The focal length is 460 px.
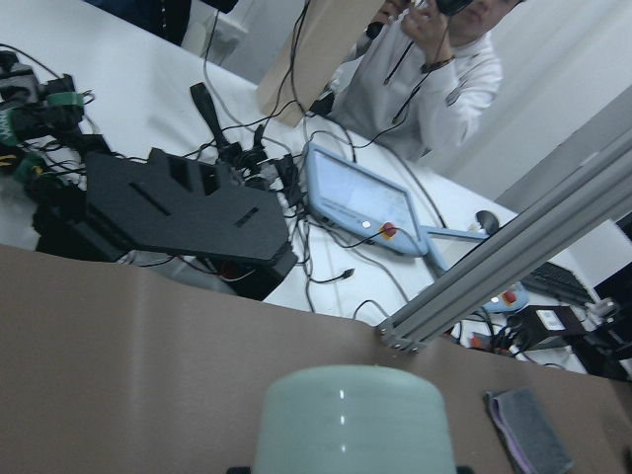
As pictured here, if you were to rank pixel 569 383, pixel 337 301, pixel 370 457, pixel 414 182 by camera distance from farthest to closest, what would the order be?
pixel 414 182
pixel 569 383
pixel 337 301
pixel 370 457

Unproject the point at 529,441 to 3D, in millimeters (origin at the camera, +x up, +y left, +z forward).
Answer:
(-279, -294, 632)

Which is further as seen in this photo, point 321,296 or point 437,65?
point 437,65

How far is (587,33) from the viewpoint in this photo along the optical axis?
7.107 ft

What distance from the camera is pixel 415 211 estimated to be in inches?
41.88

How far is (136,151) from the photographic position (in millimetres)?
713

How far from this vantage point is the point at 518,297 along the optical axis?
1083mm

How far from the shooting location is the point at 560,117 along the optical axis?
2206 millimetres

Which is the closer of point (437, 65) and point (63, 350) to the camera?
point (63, 350)

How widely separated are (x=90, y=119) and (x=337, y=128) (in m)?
0.628

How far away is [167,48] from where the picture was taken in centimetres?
95.0

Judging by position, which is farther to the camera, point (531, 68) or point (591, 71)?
point (531, 68)

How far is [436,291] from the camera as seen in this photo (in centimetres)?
54.2

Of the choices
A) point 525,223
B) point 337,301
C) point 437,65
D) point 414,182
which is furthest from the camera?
point 414,182

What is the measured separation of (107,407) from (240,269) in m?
0.256

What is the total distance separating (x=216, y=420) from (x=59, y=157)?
39.2 centimetres

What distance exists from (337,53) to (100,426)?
31.58 inches

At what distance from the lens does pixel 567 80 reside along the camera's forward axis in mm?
2204

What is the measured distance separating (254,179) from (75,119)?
0.272m

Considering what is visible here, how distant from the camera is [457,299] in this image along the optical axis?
0.536 m

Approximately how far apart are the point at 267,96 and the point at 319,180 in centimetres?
23.5

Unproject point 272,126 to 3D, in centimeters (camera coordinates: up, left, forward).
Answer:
(24.4, 9.6, 99.3)

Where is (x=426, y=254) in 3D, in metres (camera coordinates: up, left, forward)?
(-0.031, -0.234, 0.982)
